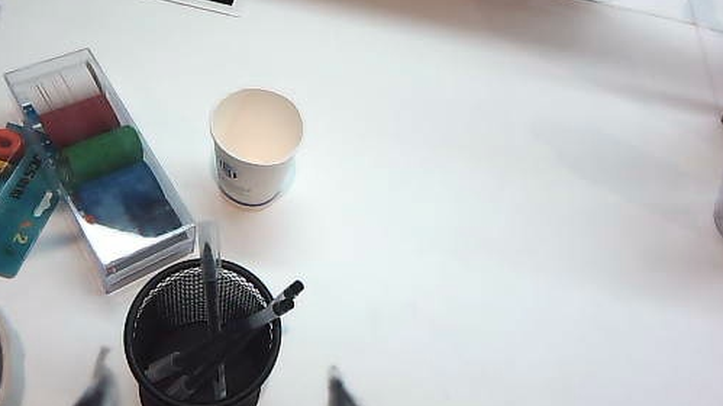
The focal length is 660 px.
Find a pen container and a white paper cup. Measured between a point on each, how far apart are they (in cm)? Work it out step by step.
Pen container: at (167, 318), depth ≈ 44.2 cm
White paper cup: at (258, 126), depth ≈ 50.6 cm
Offset across the image ≈ 14.2 cm
Depth offset = 50.6 − 44.2 = 6.4 cm
Straight-line distance = √(offset across the image² + depth offset²) = √(14.2² + 6.4²) = 15.6 cm
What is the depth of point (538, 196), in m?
0.592
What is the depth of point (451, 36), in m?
0.711
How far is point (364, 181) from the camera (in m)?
0.580
